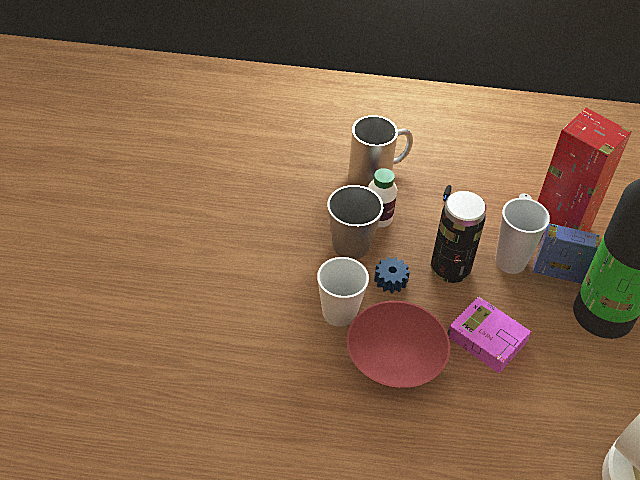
Prompt: At what distance from the camera does the spot at 518,174 appear, in cm? Round it.
Response: 142 cm

Prompt: At what distance from the camera does the jar located at 458,236 appear, in cm? Round it.
Response: 118 cm

Prompt: At what distance from the camera does the gear located at 391,274 appear, in cm? Round it.
Response: 124 cm

Prompt: At what distance from the camera does the spot at 508,327 appear, in cm? Round it.
Response: 118 cm

